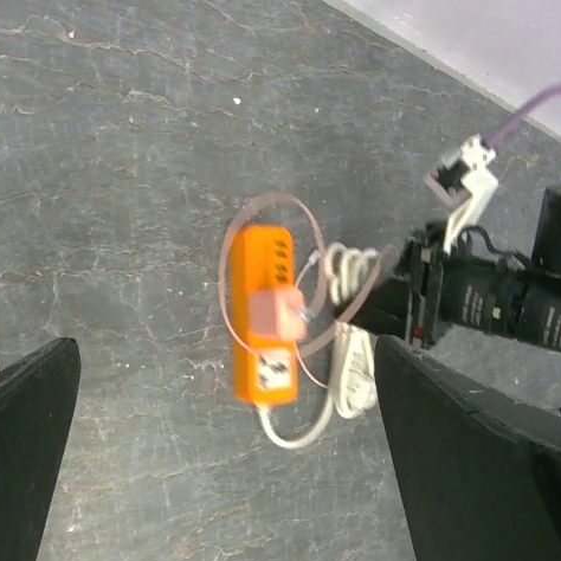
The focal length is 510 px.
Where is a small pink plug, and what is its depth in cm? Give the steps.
Position in the image: (277, 304)
Edge pixels: (250, 314), (301, 314)
Size in pixels = 301 - 250 = 51 px
True size ≈ 4.5 cm
Distance from the camera = focal length × true size / size in pixels = 510 × 4.5 / 51 = 45.0 cm
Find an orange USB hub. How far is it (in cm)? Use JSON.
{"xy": [263, 242], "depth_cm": 46.4}
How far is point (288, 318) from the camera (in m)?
0.45
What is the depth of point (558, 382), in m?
0.75
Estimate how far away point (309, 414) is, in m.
0.52
